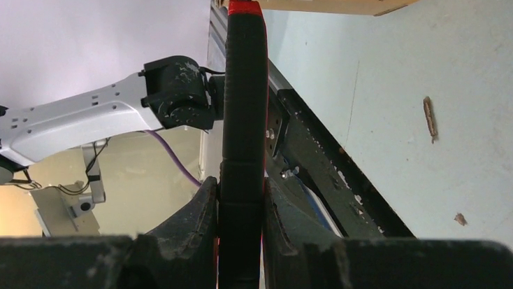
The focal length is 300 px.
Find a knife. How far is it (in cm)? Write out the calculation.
Location: (244, 103)
Edges: (223, 145), (265, 146)
Apparent size = sqrt((265 - 223)^2 + (146 - 145)^2) = 42 px
Actual size ≈ 1.6 cm
Depth = focal length * actual size / apparent size = 300 * 1.6 / 42 = 11.4 cm
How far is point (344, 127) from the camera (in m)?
0.264
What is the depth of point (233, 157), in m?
0.111
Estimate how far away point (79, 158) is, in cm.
77.1
